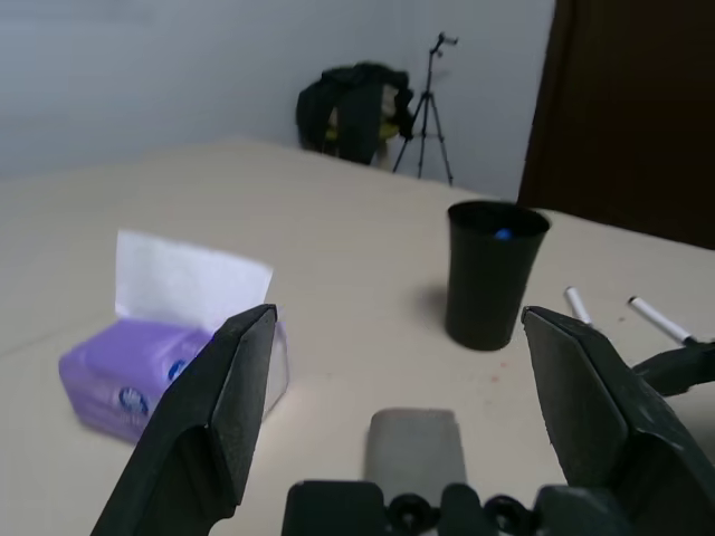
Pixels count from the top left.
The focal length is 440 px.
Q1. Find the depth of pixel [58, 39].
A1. Depth: 1169 mm.

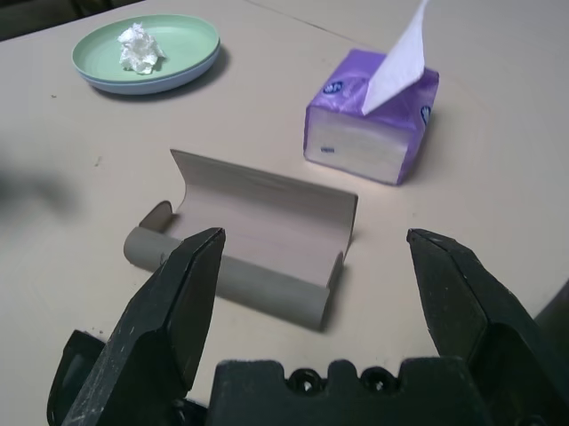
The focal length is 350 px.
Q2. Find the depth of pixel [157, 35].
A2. Depth: 510 mm.

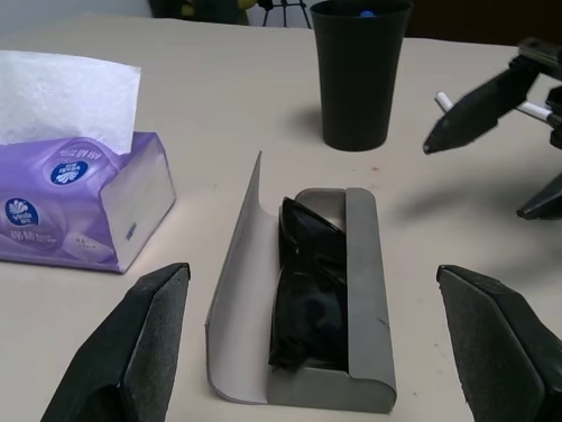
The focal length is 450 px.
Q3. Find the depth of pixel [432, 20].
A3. Depth: 1986 mm.

